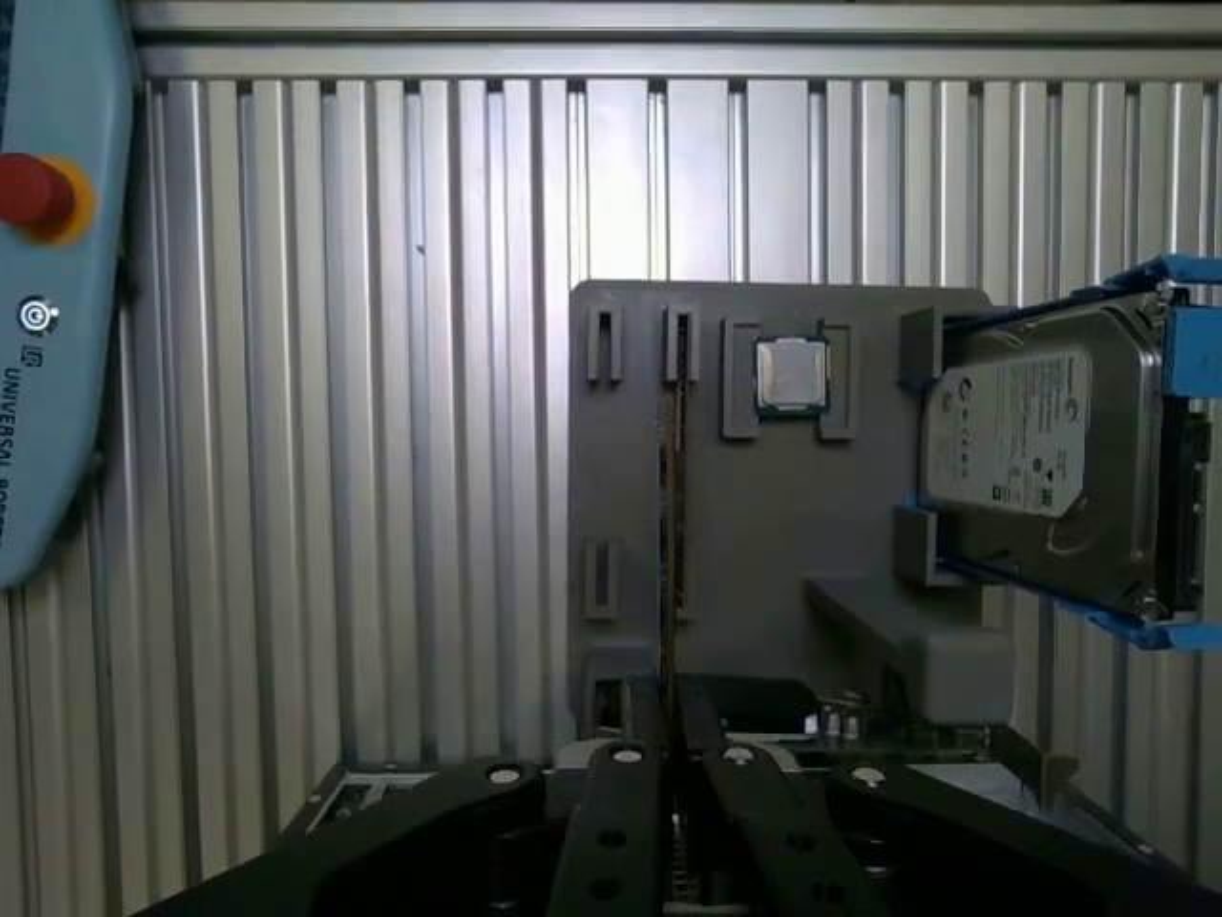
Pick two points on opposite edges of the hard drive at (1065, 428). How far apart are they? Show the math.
Physical span ≈ 10.3 cm
Endpoints: (1059, 597), (1070, 305)
Span in pixels = sqrt((1070 - 1059)^2 + (597 - 305)^2) = 292 px
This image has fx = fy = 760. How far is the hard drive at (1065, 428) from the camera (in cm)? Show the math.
Depth = focal length * physical span / span in pixels = 760 * 10.3 / 292 = 26.8 cm
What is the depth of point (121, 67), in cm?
32.3
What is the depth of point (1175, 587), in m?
0.22
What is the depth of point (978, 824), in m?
0.10
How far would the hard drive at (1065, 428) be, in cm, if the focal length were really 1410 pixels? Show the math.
Depth = focal length * physical span / span in pixels = 1410 * 10.3 / 292 = 49.7 cm
